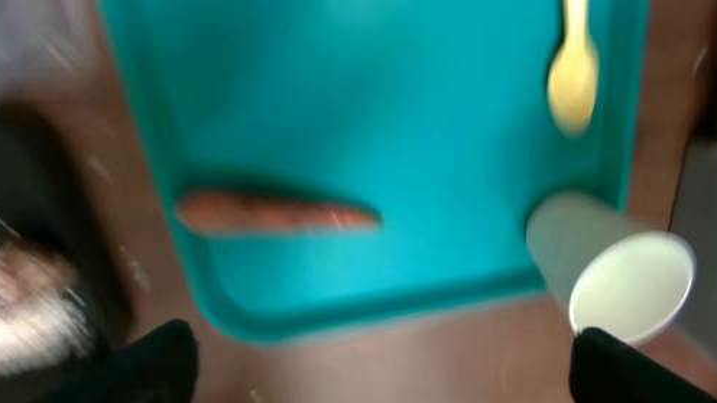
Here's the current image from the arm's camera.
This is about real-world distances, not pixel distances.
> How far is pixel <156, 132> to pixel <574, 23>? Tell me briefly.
Straight-line distance, pixel <156, 132> to pixel <574, 23>: 25 cm.
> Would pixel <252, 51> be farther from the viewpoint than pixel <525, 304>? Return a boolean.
false
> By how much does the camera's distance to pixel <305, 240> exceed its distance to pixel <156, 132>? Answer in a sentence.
Behind pixel <156, 132>, at a greater camera distance, sits pixel <305, 240>, by 5 cm.
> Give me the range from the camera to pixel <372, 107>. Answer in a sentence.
The camera is separated from pixel <372, 107> by 29 cm.
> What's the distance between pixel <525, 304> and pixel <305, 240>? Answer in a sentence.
The distance from pixel <525, 304> to pixel <305, 240> is 18 cm.
